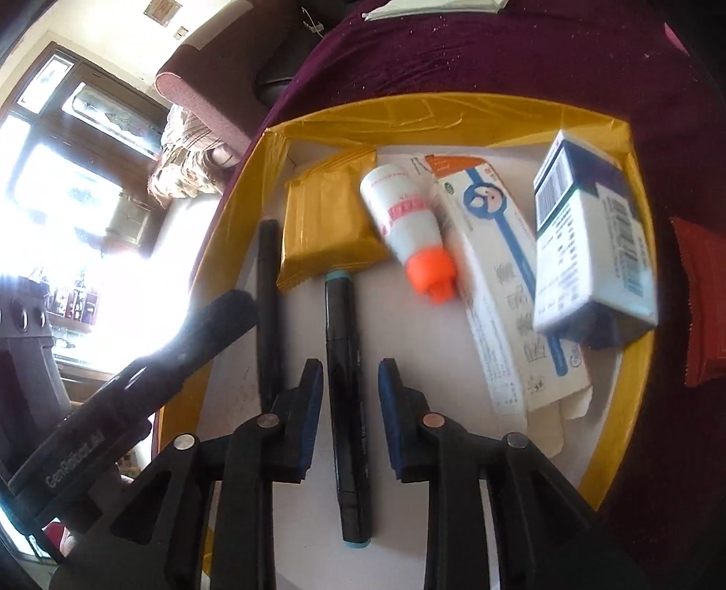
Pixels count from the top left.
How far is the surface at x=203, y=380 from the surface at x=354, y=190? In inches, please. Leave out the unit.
5.7
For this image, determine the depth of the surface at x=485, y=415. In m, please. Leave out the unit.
0.086
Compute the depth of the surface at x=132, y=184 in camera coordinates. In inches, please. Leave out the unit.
77.3
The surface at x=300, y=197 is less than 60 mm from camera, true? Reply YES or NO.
NO.
